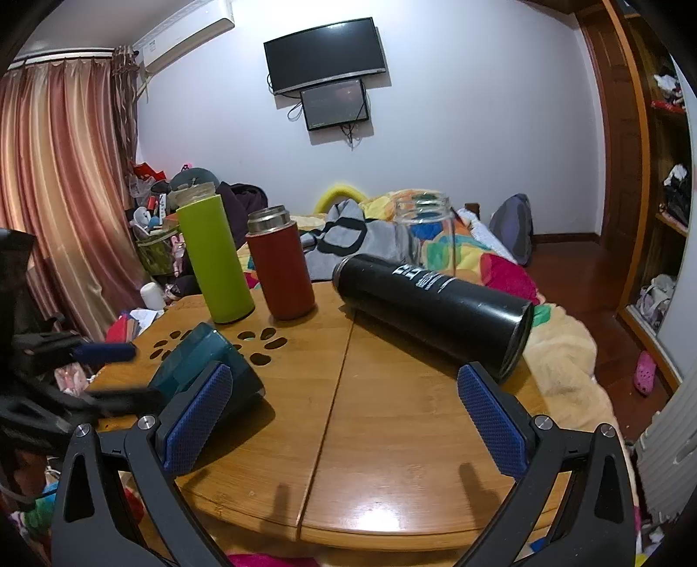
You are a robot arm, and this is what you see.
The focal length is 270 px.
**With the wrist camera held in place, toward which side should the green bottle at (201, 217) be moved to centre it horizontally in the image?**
right

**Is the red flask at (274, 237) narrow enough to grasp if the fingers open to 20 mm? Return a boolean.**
false

